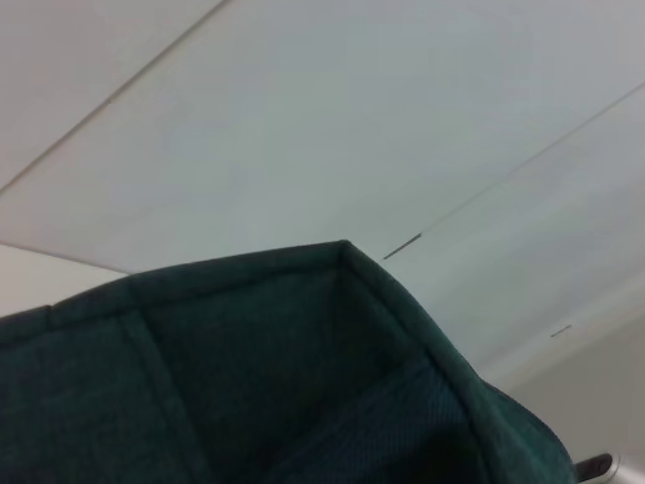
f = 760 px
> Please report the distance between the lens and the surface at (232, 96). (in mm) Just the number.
415
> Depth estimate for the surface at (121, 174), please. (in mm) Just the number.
437
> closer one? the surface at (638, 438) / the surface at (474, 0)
surface at (474, 0)
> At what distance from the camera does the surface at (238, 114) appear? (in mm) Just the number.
430
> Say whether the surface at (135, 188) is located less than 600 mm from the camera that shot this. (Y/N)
Y
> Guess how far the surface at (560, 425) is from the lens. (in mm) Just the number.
1539
